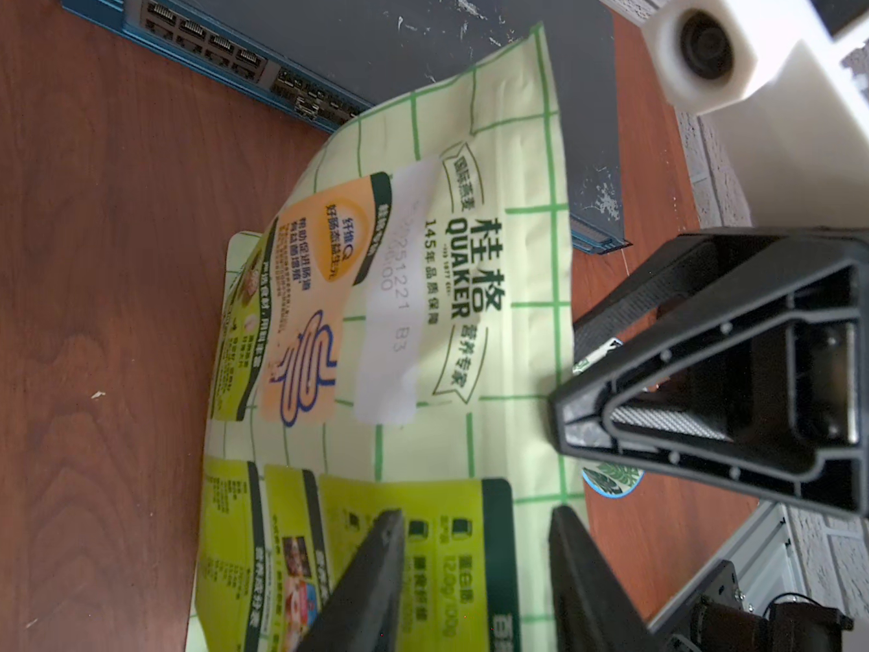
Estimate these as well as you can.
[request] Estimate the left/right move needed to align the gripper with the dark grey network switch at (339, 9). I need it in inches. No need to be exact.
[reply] Left 4in.
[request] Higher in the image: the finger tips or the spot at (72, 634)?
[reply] The finger tips.
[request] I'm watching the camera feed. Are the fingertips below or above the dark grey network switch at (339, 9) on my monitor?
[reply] Below.
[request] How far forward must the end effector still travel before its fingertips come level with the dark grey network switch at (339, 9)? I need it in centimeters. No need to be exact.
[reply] 26cm.
